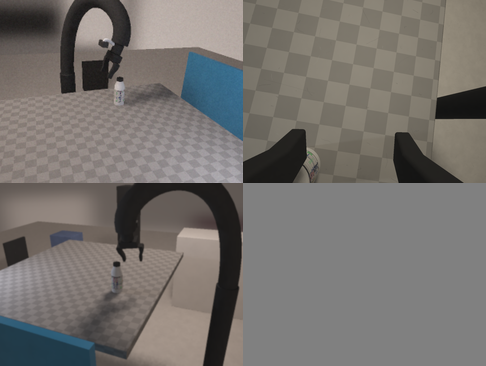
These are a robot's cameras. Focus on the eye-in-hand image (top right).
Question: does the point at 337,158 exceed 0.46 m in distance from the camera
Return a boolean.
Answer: False

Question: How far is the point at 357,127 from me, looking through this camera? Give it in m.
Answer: 0.251 m

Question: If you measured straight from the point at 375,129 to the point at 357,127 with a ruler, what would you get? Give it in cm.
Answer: 2.5 cm

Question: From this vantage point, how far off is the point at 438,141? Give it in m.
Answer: 1.146 m

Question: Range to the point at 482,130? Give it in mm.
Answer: 1188 mm

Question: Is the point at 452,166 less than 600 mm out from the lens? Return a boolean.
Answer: False

